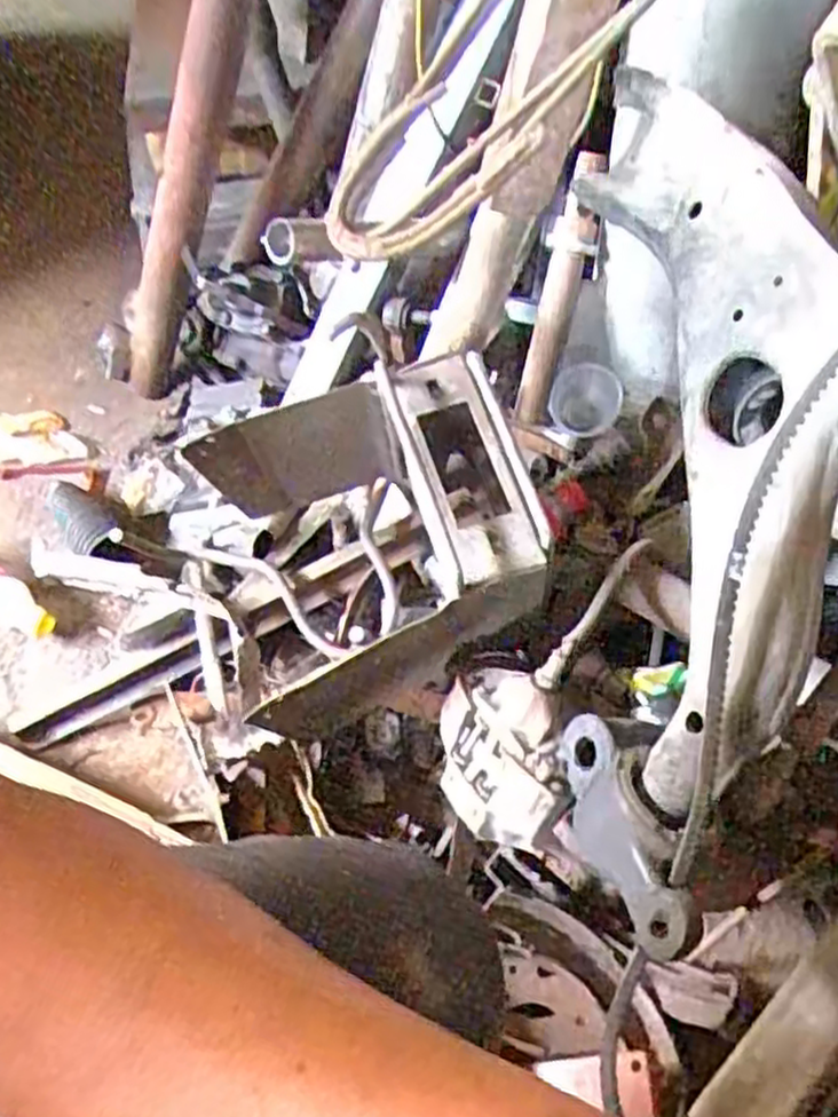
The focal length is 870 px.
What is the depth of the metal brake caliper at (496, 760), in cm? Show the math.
Endpoints: (505, 669), (505, 846)
Actual span ≈ 13.1 cm
Apparent span = 846 - 669 = 177 px
Distance from the camera = focal length × actual span / apparent span = 870 × 13.1 / 177 = 64.4 cm
